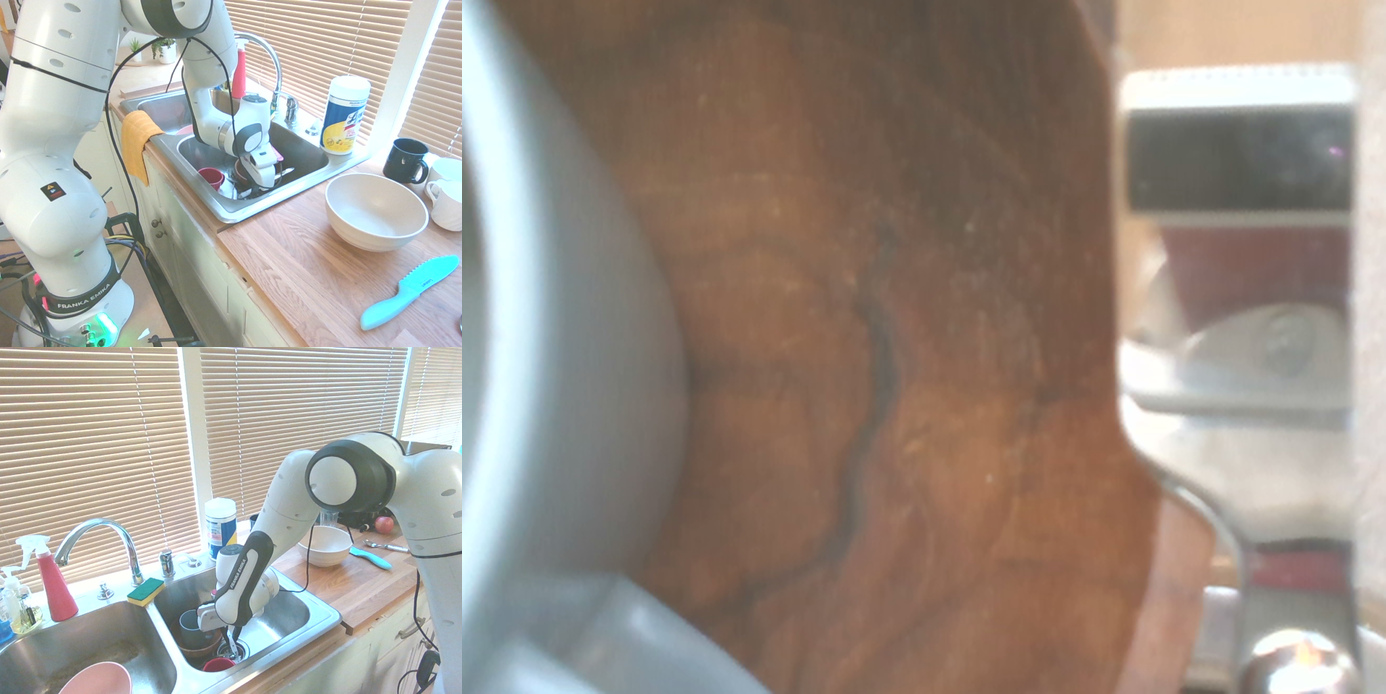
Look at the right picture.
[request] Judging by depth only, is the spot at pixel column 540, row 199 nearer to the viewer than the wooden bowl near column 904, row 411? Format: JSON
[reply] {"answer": true}
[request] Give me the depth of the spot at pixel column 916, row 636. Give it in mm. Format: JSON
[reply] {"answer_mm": 154}
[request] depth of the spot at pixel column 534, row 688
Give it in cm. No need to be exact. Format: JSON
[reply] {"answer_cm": 9}
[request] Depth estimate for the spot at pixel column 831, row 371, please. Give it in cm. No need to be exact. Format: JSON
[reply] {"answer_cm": 16}
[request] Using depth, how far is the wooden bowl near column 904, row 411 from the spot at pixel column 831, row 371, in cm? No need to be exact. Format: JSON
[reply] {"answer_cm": 1}
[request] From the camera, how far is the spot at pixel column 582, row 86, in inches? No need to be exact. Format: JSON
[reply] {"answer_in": 6}
